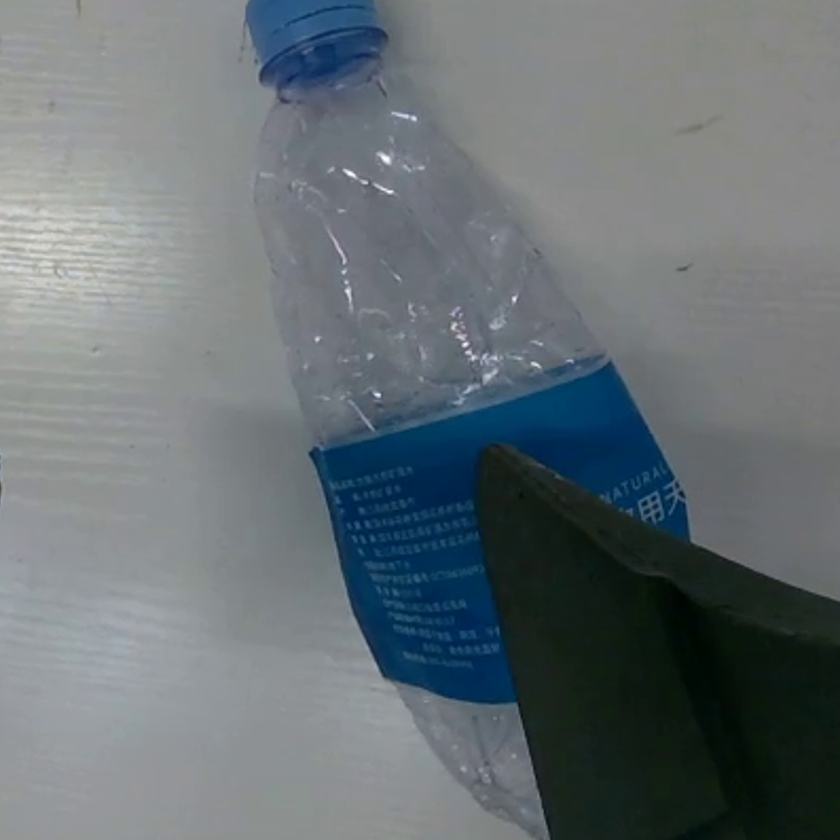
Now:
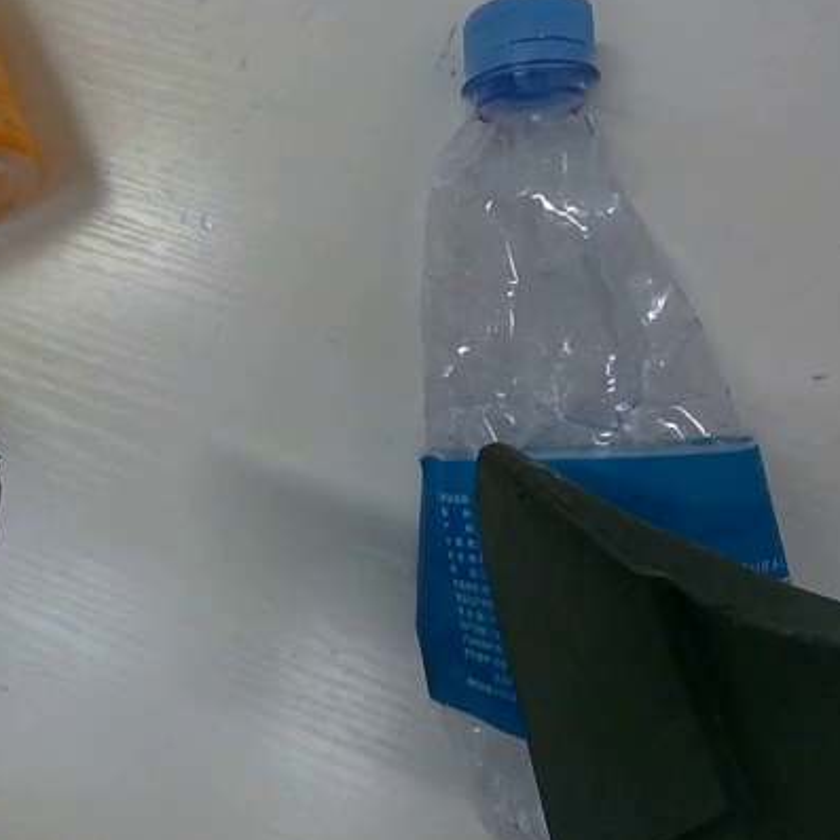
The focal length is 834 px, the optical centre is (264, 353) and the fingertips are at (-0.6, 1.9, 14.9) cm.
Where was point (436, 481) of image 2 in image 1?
[324, 471]
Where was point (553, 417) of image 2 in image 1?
[415, 383]
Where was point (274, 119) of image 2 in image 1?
[96, 151]
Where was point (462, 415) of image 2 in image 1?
[329, 402]
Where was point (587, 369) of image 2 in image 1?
[434, 328]
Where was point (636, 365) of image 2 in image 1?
[480, 313]
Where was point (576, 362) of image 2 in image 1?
[423, 324]
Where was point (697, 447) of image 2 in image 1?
[556, 378]
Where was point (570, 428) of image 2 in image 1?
[433, 389]
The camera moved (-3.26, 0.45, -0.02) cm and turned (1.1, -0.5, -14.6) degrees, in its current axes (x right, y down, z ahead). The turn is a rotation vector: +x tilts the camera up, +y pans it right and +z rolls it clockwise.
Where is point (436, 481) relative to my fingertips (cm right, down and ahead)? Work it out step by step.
Match in image 1: (324, 471)
Lens distortion: small
Corrected for the turn = (324, 471) rotated by (-1.1, 0.5, 14.6) degrees = (298, 500)
Parallax in x = 298 - 436 = -138 px
Pixels from centre = 298 - 264 = 34 px
Depth = (focal length * move right - pixels from centre * move ahead) / parallax = (834 * (-3.26) - 34 * (-0.02)) / (-138) = (-2718.84 - (-0.68)) / (-138) = -2718.16 / (-138) = 19.7 cm
Right of the camera = (x - centre x) * depth / focal length = (436 - 264) * 19.7 / 834 = 4.1 cm
Down from the camera = (y - centre y) * depth / focal length = (481 - 353) * 19.7 / 834 = 3.0 cm
From the fingertips = (right, down, depth) - fingertips = (4.1, 3.0, 19.7) - (-0.6, 1.9, 14.9) = (4.7, 1.1, 4.8) cm
Between the fingers? no
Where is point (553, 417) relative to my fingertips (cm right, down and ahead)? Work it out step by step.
Match in image 1: (415, 383)
Lens distortion: small
Corrected for the turn = (415, 383) rotated by (-1.1, 0.5, 14.6) degrees = (408, 437)
Parallax in x = 408 - 553 = -145 px
Pixels from centre = 408 - 264 = 144 px
Depth = (focal length * move right - pixels from centre * move ahead) / parallax = (834 * (-3.26) - 144 * (-0.02)) / (-145) = (-2718.84 - (-2.88)) / (-145) = -2715.96 / (-145) = 18.7 cm
Right of the camera = (x - centre x) * depth / focal length = (553 - 264) * 18.7 / 834 = 6.5 cm
Down from the camera = (y - centre y) * depth / focal length = (417 - 353) * 18.7 / 834 = 1.4 cm
From the fingertips = (right, down, depth) - fingertips = (6.5, 1.4, 18.7) - (-0.6, 1.9, 14.9) = (7.1, -0.5, 3.8) cm
Between the fingers? no
